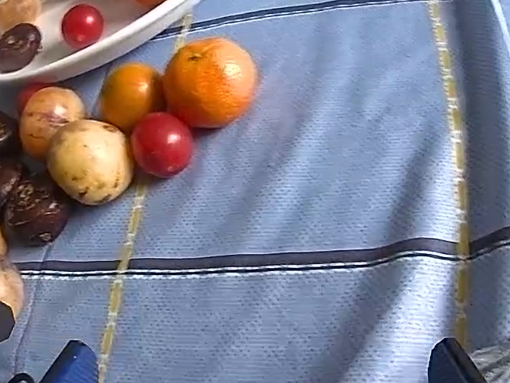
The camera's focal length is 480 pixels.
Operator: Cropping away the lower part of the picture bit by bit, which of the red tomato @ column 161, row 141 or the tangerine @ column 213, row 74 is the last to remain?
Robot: the tangerine
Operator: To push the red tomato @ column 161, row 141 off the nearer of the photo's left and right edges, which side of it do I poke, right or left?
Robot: right
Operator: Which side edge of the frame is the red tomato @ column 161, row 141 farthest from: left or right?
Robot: right
